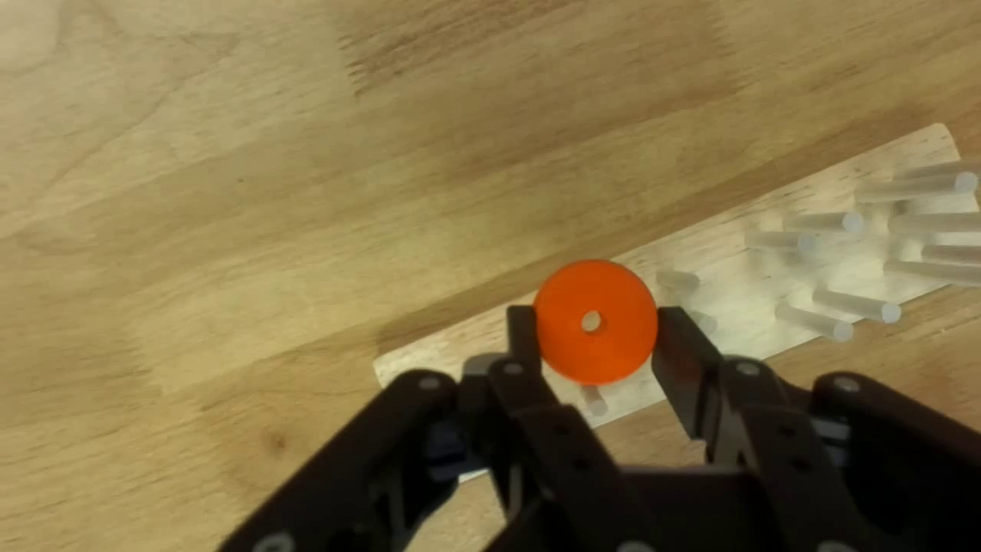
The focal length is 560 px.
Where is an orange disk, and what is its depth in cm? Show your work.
Position in the image: (594, 351)
Opposite edges: (588, 260), (605, 383)
Size in pixels = √((605 − 588)² + (383 − 260)²) = 124 px
True size ≈ 3.6 cm
Depth = focal length × true size ÷ size in pixels = 560 × 3.6 ÷ 124 = 16.3 cm
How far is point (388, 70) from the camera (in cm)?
20.4
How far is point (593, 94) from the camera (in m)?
0.20
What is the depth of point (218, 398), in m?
0.21
